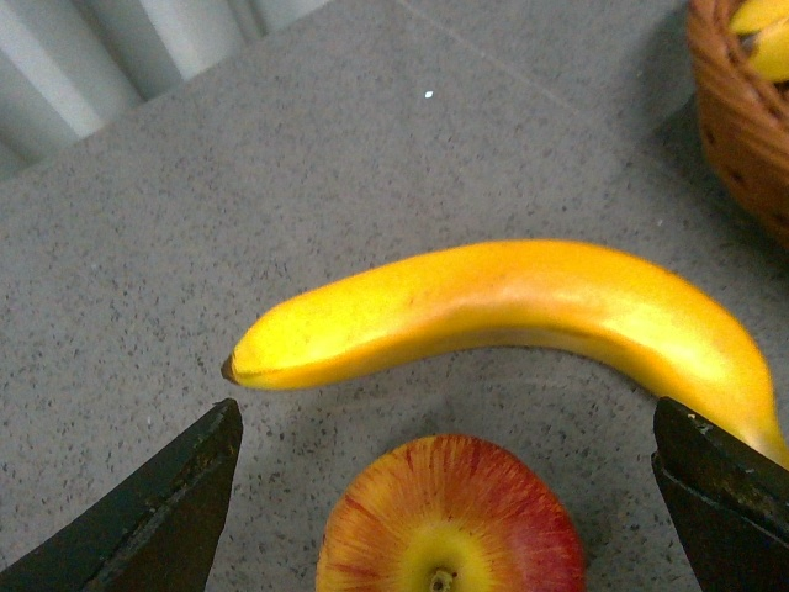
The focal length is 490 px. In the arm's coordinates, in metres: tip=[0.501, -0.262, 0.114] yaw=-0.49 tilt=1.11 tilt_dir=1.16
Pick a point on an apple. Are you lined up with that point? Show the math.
Apple: at (450, 519)
Spot straight below the gripper: (442, 439)
Error right in the image ≈ 0.001 m
Error up in the image ≈ -0.019 m
Image right, in the arm's axes = (cos(yaw), sin(yaw)) = (cos(-0.49), sin(-0.49)) = (0.882, -0.471)
Image up, in the arm's axes = (-sin(yaw), cos(yaw)) = (0.471, 0.882)
Move = error right × image right + error up × image up = 0.001 × (0.882, -0.471) + (-0.019) × (0.471, 0.882) = (-0.008, -0.017) m
Target = tip + move = (0.501, -0.262) + (-0.008, -0.017) = (0.493, -0.279) m
Length of the move = √((-0.008)² + (-0.017)²) = 0.019 m
Lined up (within 0.02 m)? 0.019 < 0.02, so yes
